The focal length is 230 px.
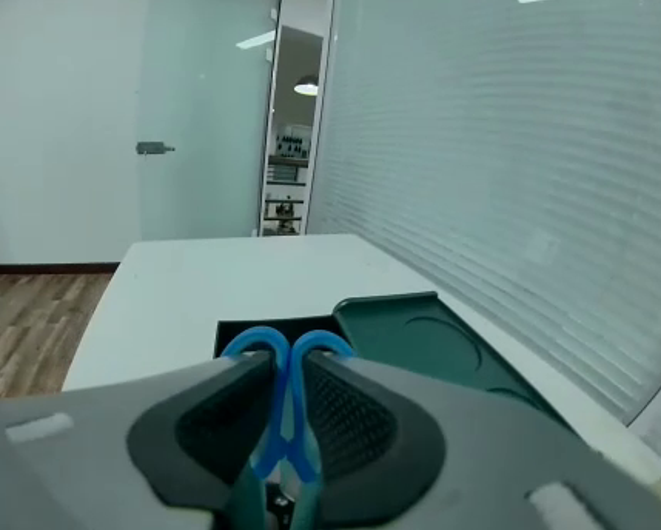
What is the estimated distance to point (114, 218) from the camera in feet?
4.085

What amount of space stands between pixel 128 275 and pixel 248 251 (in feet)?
0.876

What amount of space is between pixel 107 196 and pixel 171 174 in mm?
523

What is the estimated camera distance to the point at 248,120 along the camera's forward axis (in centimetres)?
153.0

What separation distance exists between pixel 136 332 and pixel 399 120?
740 millimetres

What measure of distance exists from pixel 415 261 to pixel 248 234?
1739 millimetres

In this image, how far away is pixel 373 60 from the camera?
1.922 feet

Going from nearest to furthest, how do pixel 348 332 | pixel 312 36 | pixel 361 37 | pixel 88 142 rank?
pixel 348 332 < pixel 361 37 < pixel 88 142 < pixel 312 36

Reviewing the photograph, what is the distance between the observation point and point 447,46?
0.390 meters

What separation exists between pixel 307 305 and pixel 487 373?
0.271 m

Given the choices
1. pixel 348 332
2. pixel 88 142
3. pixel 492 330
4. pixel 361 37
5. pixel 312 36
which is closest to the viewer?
pixel 348 332

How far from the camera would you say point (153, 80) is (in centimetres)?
97.7

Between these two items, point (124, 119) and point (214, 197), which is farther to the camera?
point (214, 197)

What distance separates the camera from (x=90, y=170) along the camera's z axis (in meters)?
1.016

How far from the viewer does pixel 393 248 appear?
2.182ft

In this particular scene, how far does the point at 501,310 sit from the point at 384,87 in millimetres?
658

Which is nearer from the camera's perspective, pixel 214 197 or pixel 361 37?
pixel 361 37

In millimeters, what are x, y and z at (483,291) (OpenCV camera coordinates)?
(317, 61, 458)

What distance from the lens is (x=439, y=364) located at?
228 millimetres

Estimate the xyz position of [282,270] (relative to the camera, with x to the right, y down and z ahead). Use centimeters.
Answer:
(-9.9, 1.2, 48.1)

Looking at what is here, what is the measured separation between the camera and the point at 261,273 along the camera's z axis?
454 millimetres

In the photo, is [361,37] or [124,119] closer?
[361,37]

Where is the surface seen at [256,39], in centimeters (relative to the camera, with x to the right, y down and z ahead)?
(-50.4, -172.5, 123.2)
